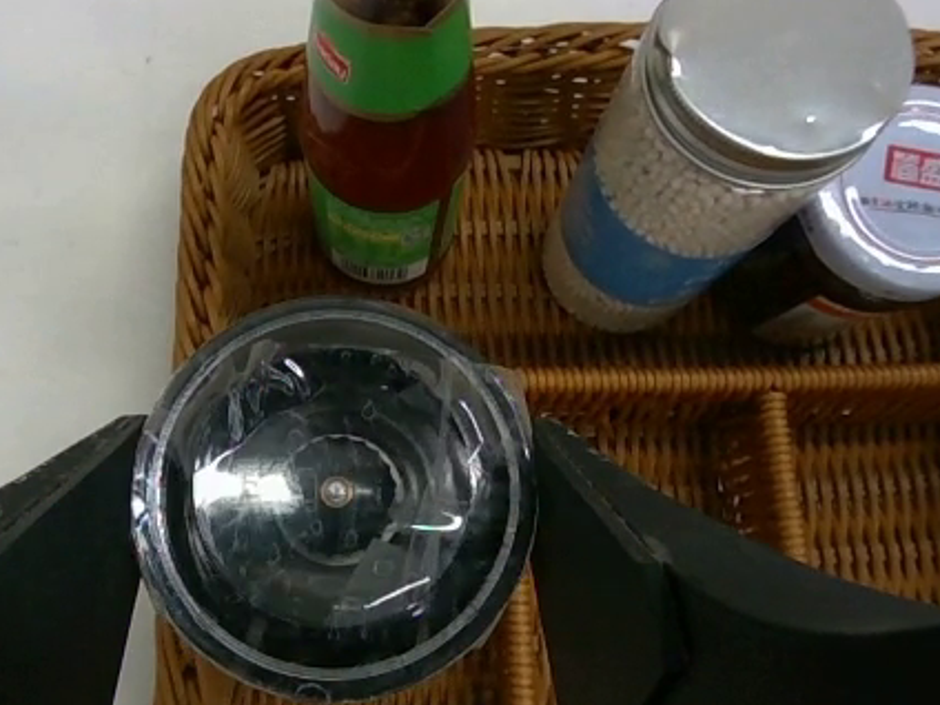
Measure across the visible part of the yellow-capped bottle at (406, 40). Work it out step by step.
True size: about 3.8 cm
Edges: (310, 37), (470, 43)
Size in the image = sqrt((470 - 310)^2 + (43 - 37)^2) = 160 px
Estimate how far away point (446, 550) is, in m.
0.130
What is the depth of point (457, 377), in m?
0.136
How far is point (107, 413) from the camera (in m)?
0.333
